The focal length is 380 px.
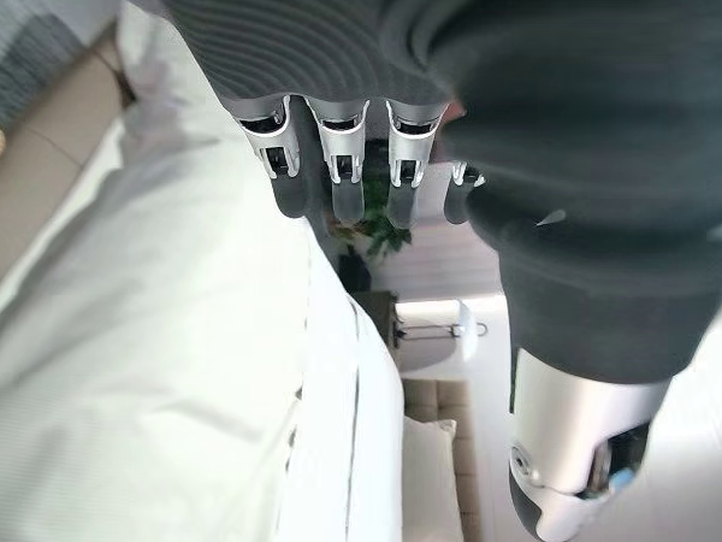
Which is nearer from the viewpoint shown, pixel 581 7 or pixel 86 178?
pixel 581 7

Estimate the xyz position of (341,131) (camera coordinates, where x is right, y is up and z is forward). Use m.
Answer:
(-0.008, 0.051, 0.142)

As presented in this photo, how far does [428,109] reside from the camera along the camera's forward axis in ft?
0.407

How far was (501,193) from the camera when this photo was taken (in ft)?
0.207

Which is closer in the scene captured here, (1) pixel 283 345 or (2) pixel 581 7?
(2) pixel 581 7

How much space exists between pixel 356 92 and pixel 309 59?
0.041 ft

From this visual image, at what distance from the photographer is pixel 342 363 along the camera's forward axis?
1.012 meters

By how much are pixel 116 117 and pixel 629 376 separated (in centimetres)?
81.8

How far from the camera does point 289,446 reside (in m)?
0.660

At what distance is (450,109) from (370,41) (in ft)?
0.257

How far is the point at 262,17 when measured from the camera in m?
0.071

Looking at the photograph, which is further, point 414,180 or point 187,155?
point 187,155

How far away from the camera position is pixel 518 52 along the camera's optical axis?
5.1 centimetres

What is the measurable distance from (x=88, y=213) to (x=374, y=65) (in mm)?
628

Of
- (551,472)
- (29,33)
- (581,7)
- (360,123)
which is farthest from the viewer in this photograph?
(29,33)

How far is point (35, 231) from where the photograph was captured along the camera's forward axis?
1.697 ft

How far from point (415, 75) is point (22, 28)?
103.3 centimetres

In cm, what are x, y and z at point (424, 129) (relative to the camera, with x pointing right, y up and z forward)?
(2.3, 5.2, 14.2)

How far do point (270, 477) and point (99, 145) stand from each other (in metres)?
0.609

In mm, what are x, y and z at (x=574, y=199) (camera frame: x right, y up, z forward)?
(29, 10, 52)

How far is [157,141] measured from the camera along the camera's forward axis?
0.646 metres

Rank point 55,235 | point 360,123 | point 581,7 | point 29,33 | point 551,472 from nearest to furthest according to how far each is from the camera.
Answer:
1. point 581,7
2. point 551,472
3. point 360,123
4. point 55,235
5. point 29,33

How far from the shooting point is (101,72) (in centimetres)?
67.6
